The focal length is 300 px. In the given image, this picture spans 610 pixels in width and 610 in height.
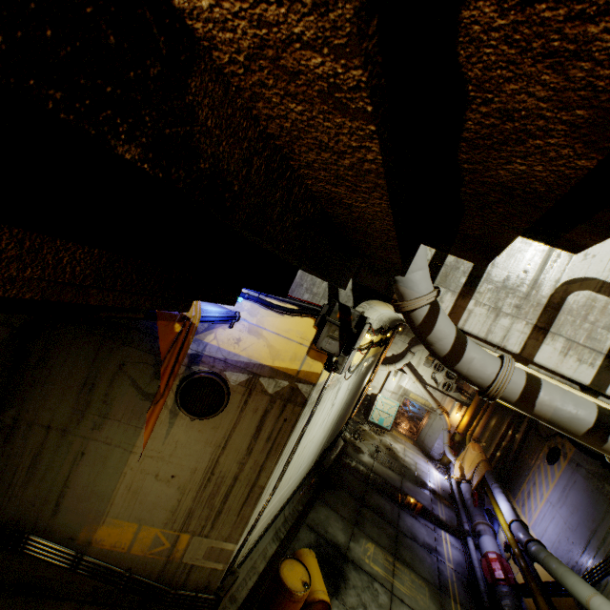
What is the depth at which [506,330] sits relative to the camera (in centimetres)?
433

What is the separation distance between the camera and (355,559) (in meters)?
9.20

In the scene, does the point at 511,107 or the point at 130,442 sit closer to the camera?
the point at 511,107

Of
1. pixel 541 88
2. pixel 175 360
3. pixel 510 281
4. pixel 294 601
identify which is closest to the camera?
pixel 541 88

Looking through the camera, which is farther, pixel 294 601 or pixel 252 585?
pixel 252 585

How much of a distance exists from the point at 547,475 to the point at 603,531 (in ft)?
12.9

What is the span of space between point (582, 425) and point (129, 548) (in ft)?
22.7

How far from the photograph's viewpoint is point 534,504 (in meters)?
12.5

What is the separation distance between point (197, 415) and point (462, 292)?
179 inches

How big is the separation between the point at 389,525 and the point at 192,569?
868 cm

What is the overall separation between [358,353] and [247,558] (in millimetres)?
5591

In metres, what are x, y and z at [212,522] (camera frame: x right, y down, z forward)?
(-1.64, 3.83, 5.37)

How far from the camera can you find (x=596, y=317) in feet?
13.1

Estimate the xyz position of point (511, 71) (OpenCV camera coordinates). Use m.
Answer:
(0.40, -0.45, 0.59)

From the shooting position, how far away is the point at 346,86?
47cm

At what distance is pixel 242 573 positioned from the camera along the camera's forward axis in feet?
23.2

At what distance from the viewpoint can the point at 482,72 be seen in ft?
2.04

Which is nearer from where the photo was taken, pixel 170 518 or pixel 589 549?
pixel 170 518

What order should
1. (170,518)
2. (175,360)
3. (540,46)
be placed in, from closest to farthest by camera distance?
(540,46), (175,360), (170,518)

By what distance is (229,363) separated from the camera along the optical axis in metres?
4.93

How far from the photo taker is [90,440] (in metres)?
4.70

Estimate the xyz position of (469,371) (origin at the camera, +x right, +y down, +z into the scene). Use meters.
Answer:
(2.12, 0.85, 3.93)

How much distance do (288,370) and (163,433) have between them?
2229 millimetres
